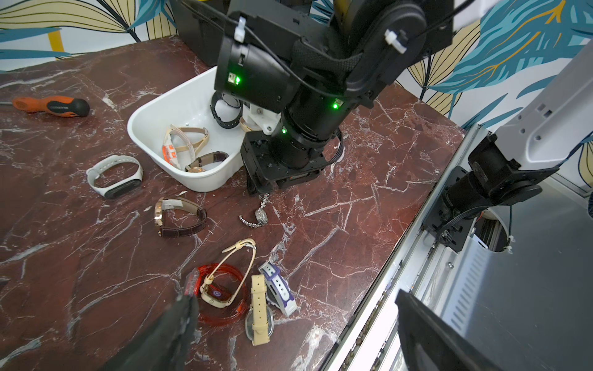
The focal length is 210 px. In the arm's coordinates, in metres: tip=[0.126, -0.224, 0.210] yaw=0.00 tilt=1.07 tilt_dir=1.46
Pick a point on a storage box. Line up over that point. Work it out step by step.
Storage box: pixel (137, 128)
Spot straight below the gripper: (264, 319)
Offset right in the picture ≈ -0.211 m
Offset up in the picture ≈ 0.228 m
Picture right, in the arm's axes = (cos(yaw), sin(yaw)) = (cos(0.00), sin(0.00)) = (1.000, 0.000)
Picture up, in the arm's axes = (-sin(yaw), cos(yaw)) = (0.000, 1.000)
Move = offset right × picture right + offset up × picture up = -0.211 × (1.000, 0.000) + 0.228 × (0.000, 1.000) = (-0.211, 0.228) m
New position = tip + move = (0.126, -0.224) + (-0.211, 0.228) = (-0.085, 0.004) m
Distance to move = √((-0.211)² + 0.228²) = 0.311 m
Lined up already (within 0.02 m)? 0.311 ≥ 0.02, so no
